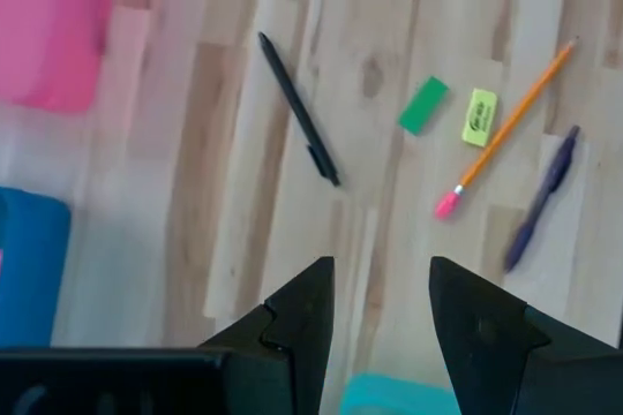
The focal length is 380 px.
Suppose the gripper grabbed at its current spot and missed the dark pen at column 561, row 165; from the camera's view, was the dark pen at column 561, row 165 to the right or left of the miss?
right
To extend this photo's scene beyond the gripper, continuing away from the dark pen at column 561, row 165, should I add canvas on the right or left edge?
left
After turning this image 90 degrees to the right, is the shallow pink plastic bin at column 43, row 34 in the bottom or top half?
top
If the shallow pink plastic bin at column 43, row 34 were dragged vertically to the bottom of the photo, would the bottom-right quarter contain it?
no
